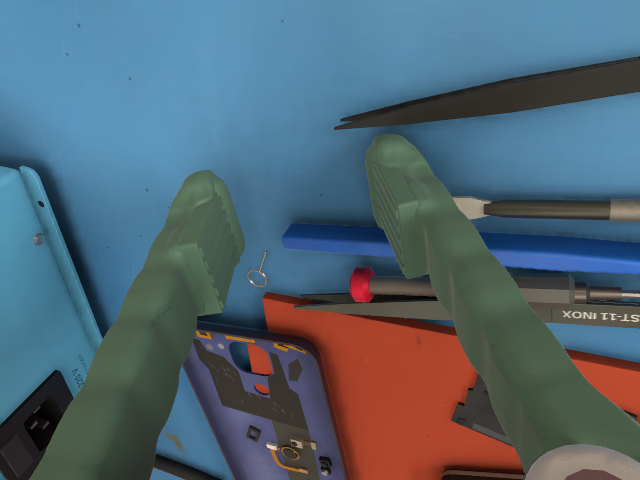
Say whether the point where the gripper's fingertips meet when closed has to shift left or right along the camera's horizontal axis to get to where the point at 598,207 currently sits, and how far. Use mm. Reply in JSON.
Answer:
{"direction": "right", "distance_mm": 87}

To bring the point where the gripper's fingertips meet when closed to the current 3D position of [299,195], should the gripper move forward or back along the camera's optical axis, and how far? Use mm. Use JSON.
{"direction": "forward", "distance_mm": 20}

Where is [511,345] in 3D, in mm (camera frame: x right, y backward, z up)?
(34, -92, -19)

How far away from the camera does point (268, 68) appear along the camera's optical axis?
0.559 ft

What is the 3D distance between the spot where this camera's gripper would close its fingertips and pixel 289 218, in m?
0.03

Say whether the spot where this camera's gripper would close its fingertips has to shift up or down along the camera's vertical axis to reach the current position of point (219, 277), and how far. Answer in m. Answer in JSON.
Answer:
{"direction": "down", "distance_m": 0.025}

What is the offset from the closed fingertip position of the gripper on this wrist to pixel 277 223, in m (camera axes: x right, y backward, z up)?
(-0.011, -0.032, -0.007)

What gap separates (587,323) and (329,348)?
4.12 inches

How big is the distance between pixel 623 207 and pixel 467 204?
0.144ft

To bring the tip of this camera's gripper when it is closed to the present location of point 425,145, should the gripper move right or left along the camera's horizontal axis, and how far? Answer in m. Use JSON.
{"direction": "right", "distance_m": 0.040}

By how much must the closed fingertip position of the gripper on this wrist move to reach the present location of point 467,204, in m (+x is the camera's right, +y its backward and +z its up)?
(0.054, 0.007, -0.002)

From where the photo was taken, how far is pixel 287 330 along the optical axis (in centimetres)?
23.6

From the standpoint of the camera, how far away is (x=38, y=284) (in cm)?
25.0

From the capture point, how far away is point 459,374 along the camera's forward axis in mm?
213

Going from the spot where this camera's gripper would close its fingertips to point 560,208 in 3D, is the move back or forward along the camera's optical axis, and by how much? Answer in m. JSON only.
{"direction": "back", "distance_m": 0.020}

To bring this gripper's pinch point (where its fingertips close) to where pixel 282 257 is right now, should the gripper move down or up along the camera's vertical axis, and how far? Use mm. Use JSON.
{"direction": "down", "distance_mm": 21}

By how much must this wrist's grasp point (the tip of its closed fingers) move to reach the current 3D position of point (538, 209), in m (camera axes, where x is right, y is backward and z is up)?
(0.072, 0.017, -0.005)

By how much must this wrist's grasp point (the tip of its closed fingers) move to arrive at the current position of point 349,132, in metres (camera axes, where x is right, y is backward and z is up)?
(0.016, 0.003, 0.022)

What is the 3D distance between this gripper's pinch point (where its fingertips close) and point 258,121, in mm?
33
